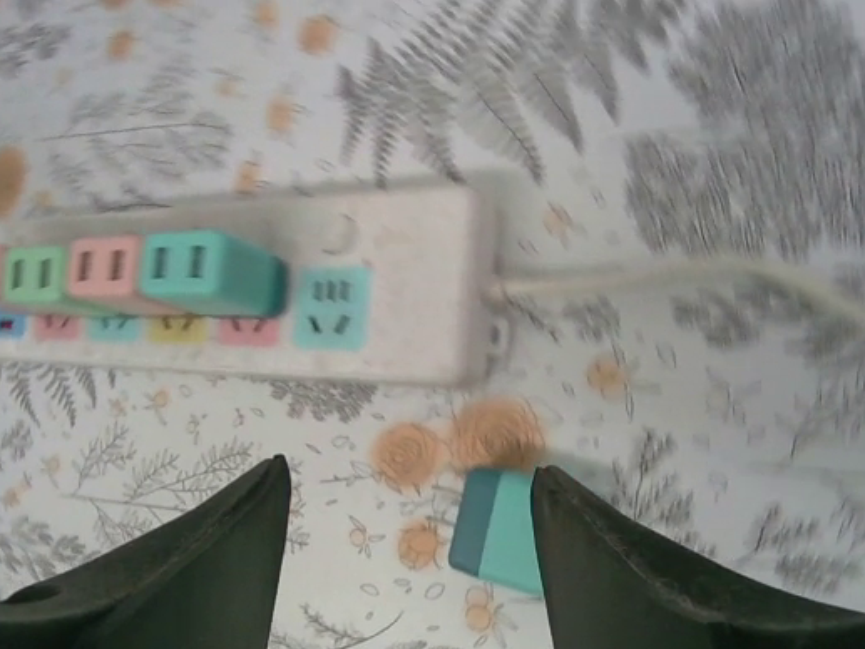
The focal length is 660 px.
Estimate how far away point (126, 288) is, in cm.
25.9
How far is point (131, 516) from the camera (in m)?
0.352
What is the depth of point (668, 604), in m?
0.070
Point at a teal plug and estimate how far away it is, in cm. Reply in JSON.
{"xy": [494, 532], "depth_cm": 24.1}
